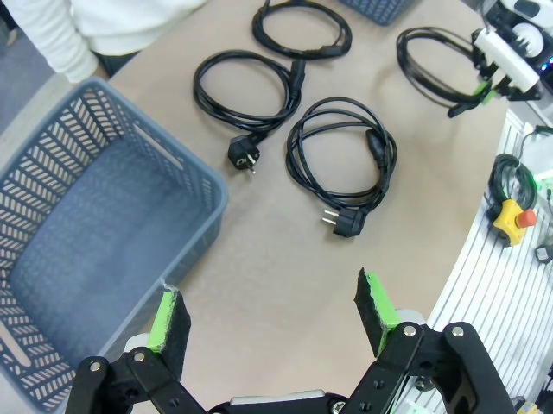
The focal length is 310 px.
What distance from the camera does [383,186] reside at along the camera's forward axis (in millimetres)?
409

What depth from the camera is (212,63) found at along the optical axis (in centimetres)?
44.0

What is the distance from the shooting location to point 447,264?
1.348ft

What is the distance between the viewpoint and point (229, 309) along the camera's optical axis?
36.3 cm

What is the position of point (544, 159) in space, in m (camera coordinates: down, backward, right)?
(-0.138, -0.603, 0.703)

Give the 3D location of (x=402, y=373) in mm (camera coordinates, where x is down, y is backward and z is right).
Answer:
(46, -76, 35)

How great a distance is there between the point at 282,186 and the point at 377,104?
8.34 inches

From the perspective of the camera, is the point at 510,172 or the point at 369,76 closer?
the point at 369,76

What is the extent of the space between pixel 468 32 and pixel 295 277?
0.698 m

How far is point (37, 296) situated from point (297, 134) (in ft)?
1.403

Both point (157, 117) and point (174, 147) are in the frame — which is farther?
point (157, 117)

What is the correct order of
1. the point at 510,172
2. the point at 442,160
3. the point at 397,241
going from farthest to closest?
the point at 510,172, the point at 442,160, the point at 397,241

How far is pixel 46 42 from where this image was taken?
1.213 ft

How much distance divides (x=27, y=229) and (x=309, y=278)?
38.4 centimetres

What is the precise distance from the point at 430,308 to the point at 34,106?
6.428 feet

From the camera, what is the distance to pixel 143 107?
41.4 centimetres

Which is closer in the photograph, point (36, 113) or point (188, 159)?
point (188, 159)

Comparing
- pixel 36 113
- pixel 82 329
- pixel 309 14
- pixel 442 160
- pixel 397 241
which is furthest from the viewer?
pixel 36 113

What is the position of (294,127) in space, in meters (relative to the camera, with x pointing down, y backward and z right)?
(-0.115, -0.418, 0.021)

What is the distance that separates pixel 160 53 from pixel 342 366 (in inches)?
21.12

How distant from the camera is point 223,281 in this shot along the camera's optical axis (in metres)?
0.370

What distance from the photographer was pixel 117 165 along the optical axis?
15.16 inches

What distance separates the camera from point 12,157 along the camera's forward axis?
0.248m
